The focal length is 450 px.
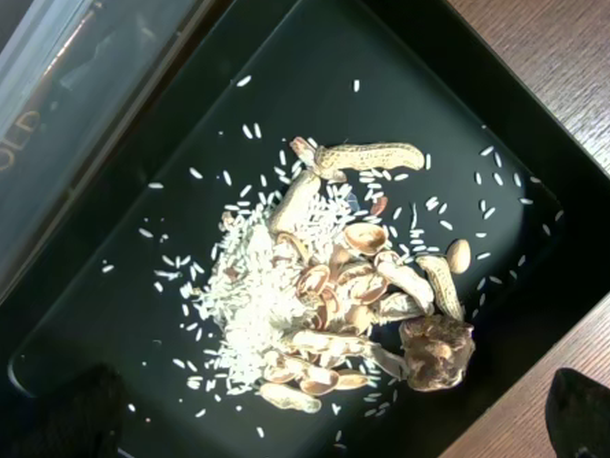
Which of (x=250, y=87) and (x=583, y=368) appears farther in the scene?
(x=583, y=368)

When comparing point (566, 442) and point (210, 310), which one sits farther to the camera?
point (210, 310)

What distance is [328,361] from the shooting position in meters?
0.22

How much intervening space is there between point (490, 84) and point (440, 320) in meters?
0.11

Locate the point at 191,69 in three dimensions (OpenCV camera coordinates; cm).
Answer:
(-4.8, -6.8, 19.1)

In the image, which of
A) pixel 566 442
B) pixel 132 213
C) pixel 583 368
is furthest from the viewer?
pixel 583 368

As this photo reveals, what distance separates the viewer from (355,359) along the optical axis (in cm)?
22.9

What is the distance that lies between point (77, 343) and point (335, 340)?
0.13 metres

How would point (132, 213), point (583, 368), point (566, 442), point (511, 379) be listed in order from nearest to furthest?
1. point (566, 442)
2. point (511, 379)
3. point (132, 213)
4. point (583, 368)

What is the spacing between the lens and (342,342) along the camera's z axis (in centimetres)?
21.4

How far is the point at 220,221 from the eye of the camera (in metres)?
0.21

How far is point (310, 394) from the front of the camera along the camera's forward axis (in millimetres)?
233

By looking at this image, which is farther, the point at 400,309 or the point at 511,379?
the point at 400,309

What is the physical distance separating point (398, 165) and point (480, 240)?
57 millimetres

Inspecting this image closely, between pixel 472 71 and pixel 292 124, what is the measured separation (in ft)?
0.26

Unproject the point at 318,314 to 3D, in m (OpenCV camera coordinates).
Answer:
(0.007, 0.041, 0.215)

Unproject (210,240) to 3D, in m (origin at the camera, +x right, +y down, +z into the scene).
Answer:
(-0.045, 0.006, 0.216)

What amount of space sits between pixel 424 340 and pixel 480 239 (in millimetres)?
57

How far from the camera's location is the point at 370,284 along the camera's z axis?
21.5cm

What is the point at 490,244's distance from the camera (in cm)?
21.6

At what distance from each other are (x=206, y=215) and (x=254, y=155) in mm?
37

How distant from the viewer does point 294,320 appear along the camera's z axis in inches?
8.56

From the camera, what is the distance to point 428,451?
207 mm
